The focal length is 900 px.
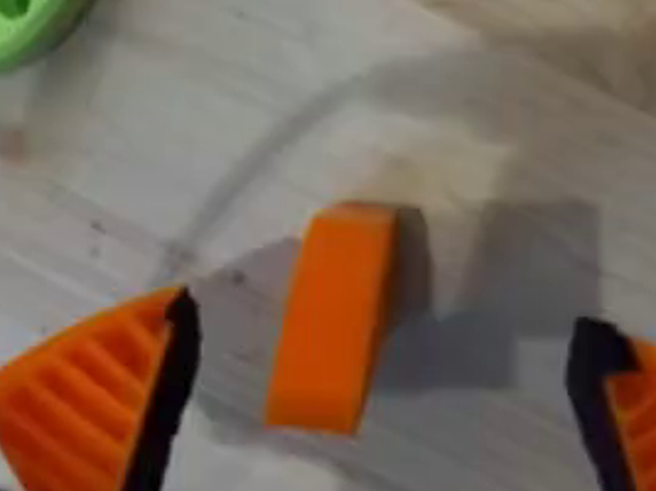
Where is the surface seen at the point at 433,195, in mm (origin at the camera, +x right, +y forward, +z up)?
(31, 261, 15)

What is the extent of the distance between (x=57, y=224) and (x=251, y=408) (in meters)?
0.081

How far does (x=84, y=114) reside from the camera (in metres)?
0.271

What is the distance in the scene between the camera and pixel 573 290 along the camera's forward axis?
0.848ft

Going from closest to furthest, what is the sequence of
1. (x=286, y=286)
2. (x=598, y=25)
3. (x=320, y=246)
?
1. (x=320, y=246)
2. (x=598, y=25)
3. (x=286, y=286)

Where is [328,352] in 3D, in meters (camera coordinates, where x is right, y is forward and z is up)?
(0.000, 0.192, -0.023)

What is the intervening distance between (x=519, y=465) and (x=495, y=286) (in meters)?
0.056

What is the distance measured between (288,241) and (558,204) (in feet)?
0.261

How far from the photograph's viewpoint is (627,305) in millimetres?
257

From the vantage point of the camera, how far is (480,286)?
0.859ft

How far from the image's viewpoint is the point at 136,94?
26.8 centimetres

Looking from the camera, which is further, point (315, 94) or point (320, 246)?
point (315, 94)

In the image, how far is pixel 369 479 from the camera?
273 millimetres

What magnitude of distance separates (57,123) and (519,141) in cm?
13.6

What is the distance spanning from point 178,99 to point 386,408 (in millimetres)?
111

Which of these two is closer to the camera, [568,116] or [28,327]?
[568,116]

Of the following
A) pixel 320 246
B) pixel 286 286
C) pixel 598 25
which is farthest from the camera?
pixel 286 286

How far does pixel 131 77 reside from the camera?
0.268m

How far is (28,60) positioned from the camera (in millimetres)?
268

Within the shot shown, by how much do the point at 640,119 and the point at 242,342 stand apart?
0.133 meters

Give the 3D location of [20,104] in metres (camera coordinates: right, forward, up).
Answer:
(-0.091, 0.273, 0.042)

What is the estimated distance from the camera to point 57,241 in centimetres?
27.7
